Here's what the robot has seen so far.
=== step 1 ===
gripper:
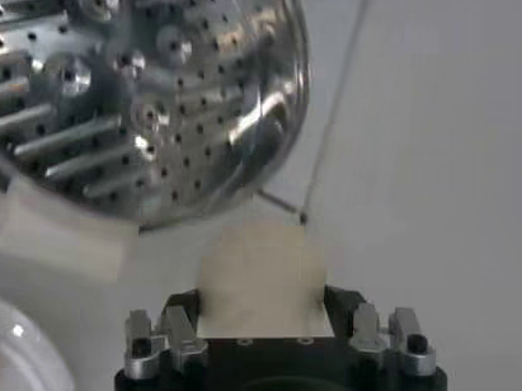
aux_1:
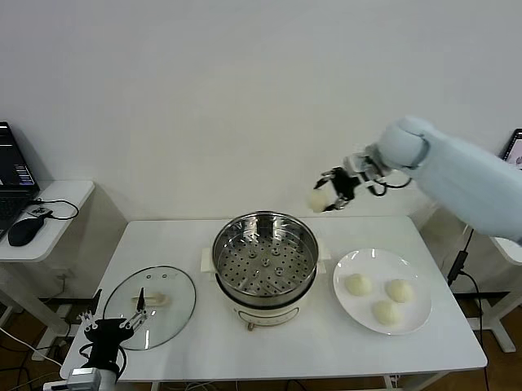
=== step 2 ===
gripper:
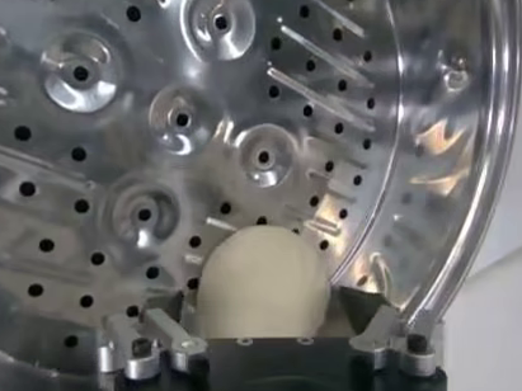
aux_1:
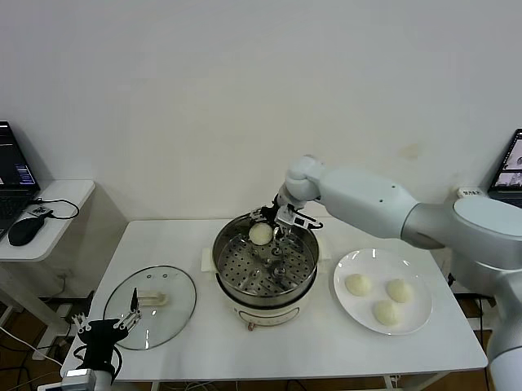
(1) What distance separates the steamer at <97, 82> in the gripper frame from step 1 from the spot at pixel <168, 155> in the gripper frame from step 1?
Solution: The distance is about 3.3 in.
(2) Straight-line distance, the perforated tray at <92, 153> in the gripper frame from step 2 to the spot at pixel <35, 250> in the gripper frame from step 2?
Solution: Estimated: 2.1 in.
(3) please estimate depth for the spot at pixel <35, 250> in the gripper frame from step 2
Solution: Roughly 7.5 in.
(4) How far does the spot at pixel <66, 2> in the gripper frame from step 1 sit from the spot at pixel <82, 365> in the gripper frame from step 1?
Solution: I'd say 14.0 in.
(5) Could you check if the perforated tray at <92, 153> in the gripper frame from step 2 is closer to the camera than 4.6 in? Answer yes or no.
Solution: No
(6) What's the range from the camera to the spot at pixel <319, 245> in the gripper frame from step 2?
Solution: Roughly 10.3 in from the viewpoint.
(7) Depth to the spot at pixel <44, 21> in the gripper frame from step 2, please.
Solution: 6.8 in or so.
